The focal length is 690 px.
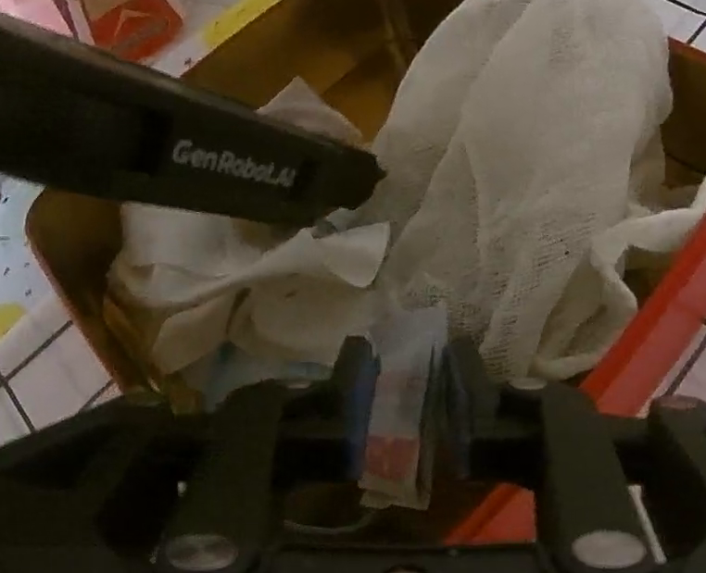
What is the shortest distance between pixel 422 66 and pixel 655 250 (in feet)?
0.34

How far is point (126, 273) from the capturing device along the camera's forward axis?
0.23 m

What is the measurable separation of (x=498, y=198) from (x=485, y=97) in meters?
0.03

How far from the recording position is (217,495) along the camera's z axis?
0.229ft

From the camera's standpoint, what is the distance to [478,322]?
16.9 cm

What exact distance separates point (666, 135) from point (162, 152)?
0.17 m

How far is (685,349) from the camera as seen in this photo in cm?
19.6

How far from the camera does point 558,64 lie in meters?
0.18

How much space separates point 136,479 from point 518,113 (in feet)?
0.47

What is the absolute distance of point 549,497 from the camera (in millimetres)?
69

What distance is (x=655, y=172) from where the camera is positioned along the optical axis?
0.18 metres

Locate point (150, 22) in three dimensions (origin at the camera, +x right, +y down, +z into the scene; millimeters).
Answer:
(-116, -144, 354)

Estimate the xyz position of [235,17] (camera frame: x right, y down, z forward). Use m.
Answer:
(-0.067, -0.147, 0.358)

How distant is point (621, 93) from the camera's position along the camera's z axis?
172mm

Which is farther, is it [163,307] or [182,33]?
[182,33]

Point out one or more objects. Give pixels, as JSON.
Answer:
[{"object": "small folded paper packet", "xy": [405, 423]}]

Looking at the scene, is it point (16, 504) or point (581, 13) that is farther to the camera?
point (581, 13)

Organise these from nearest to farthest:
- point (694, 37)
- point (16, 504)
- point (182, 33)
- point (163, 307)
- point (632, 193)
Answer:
point (16, 504) → point (632, 193) → point (163, 307) → point (694, 37) → point (182, 33)
